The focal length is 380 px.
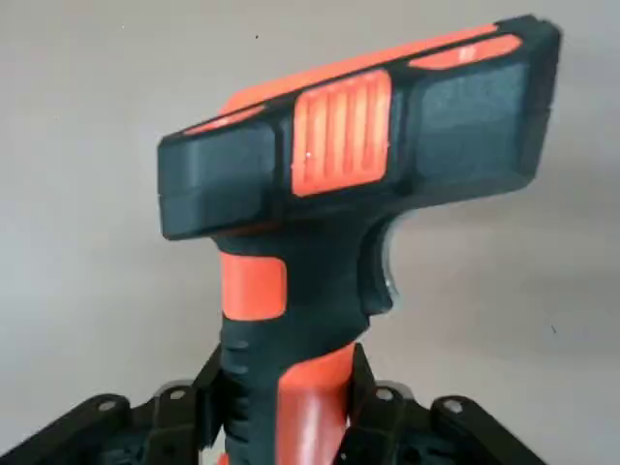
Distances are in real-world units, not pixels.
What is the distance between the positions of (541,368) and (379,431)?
15.98 inches

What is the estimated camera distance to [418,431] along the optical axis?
0.320ft

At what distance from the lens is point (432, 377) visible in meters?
0.435

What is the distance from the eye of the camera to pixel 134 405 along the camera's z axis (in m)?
0.554

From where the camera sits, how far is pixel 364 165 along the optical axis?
8.5 centimetres

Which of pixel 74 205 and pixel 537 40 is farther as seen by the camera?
pixel 74 205

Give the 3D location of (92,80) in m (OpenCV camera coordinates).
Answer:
(-0.279, -0.200, 0.475)

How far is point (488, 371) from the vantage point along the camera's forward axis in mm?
418

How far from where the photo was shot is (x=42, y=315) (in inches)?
22.33

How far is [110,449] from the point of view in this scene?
9.6 cm

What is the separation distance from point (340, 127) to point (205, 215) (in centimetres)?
3.9

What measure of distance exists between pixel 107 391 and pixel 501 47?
657 mm

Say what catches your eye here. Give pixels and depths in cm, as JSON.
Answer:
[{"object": "black-and-orange scanner", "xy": [348, 164], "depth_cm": 8.6}]

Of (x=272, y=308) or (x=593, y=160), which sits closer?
(x=272, y=308)

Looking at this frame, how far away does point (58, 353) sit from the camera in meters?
0.573

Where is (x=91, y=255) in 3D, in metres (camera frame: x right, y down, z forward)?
(-0.309, 0.024, 0.523)

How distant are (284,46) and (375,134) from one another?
1.244 ft

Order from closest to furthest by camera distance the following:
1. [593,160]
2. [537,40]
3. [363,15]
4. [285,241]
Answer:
[537,40], [285,241], [593,160], [363,15]
